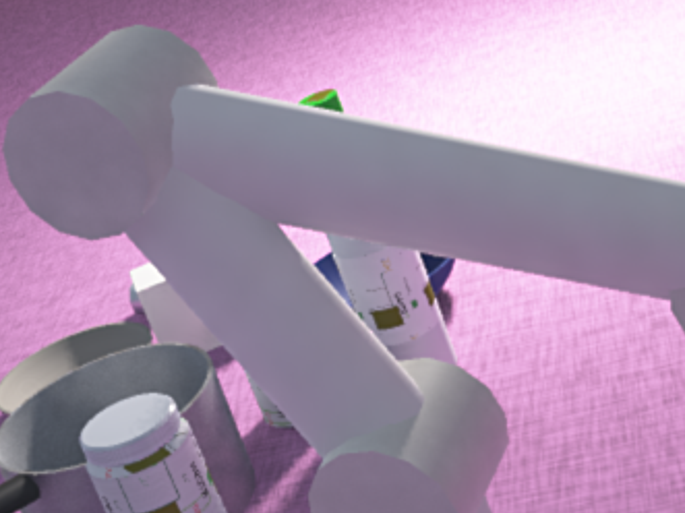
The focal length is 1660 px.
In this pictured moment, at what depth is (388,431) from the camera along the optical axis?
776 millimetres

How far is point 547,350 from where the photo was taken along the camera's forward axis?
4.077ft

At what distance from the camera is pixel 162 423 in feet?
3.38

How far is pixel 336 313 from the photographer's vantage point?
78.1 cm

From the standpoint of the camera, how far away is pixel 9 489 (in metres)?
1.11
